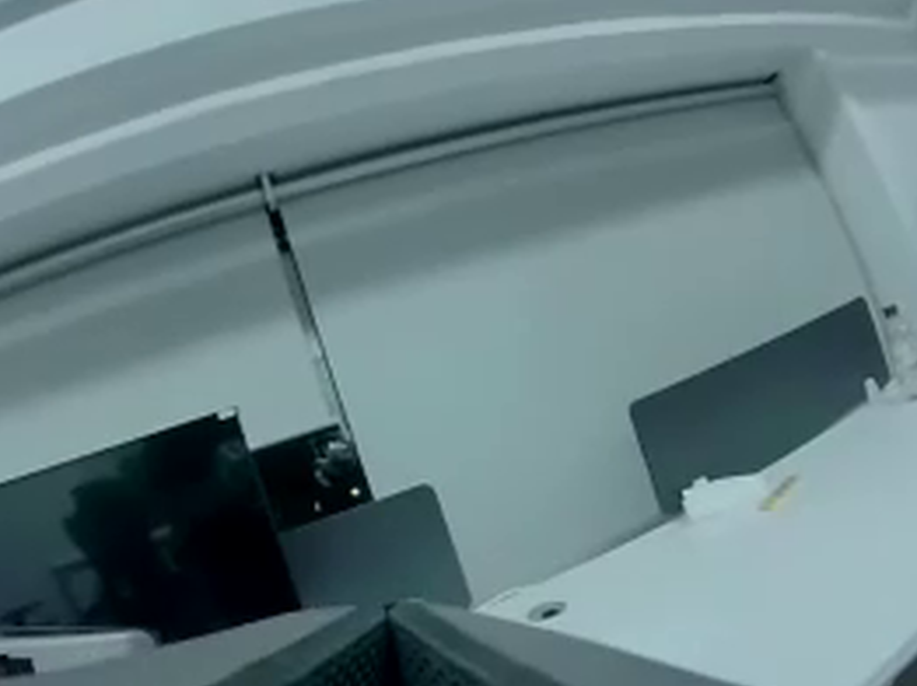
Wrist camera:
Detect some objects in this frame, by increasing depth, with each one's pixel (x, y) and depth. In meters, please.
gray desk divider panel: [386, 551], 0.869 m
gray desk divider panel: [757, 407], 0.991 m
black computer monitor: [313, 477], 1.162 m

